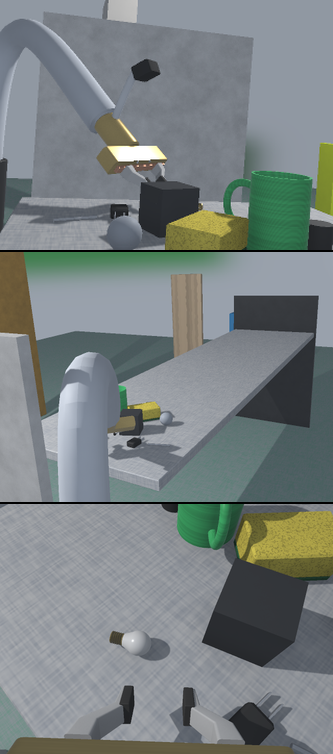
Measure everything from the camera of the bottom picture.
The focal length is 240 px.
As seen by the hand camera, should the hand move up or down to line up on the bulb near (132, 642)?
Up
From the wrist camera, does the block near (256, 613) show up left or right of the gripper?
Right
How far is the sponge near (288, 543) from my fingertips? Round it.
19 centimeters
In the direction the gripper is pointing, how far off is the bulb near (132, 642)? Round it.
5 centimeters
Looking down the gripper's axis, how far ahead of the tips is the block near (256, 613)? Round it.
3 centimeters
You're trying to reach the bulb near (132, 642). Move left or right?
Left
